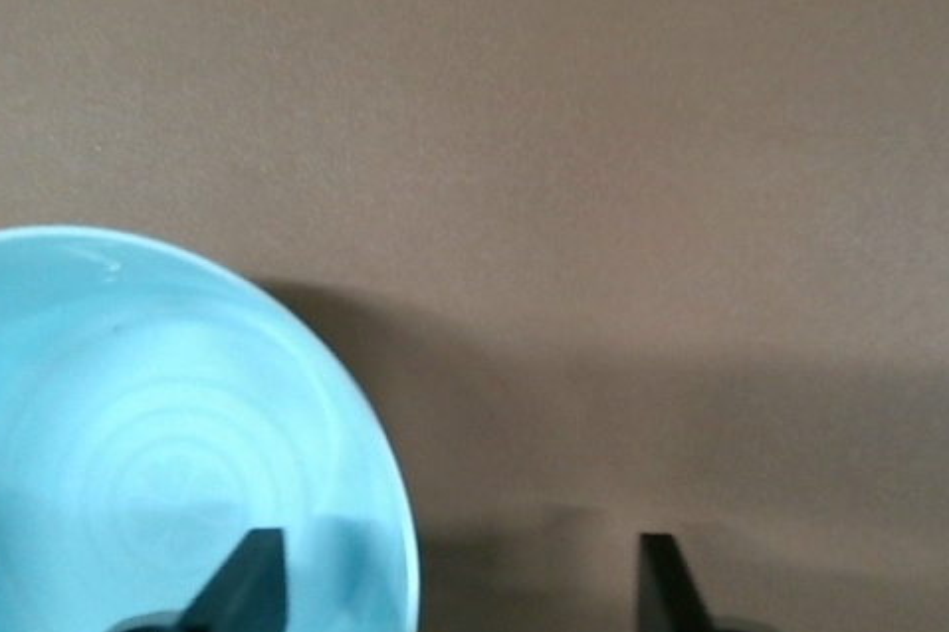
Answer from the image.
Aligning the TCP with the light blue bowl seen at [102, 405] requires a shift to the left.
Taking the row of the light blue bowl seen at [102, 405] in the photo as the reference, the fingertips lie below it.
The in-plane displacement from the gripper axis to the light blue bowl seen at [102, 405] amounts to 80 millimetres left and 33 millimetres up.
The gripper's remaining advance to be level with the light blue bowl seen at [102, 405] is 7 millimetres.
